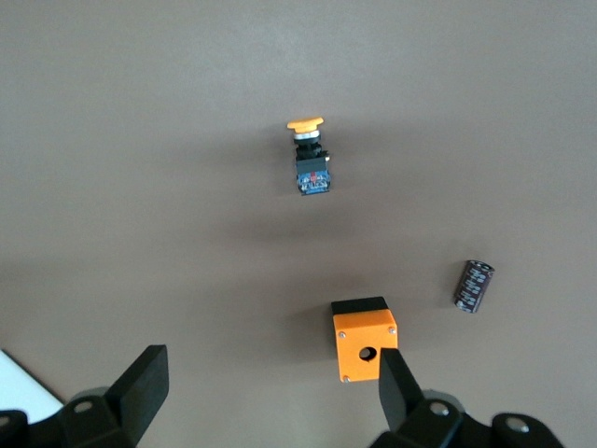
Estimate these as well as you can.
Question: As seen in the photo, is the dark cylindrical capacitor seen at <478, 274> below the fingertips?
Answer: No.

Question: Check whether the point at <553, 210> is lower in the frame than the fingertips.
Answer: No.

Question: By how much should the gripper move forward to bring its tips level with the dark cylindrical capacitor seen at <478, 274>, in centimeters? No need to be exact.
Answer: Around 28 cm to go.

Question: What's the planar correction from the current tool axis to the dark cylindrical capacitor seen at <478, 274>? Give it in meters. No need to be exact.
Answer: It's 0.23 m right and 0.03 m down in the gripper's frame.

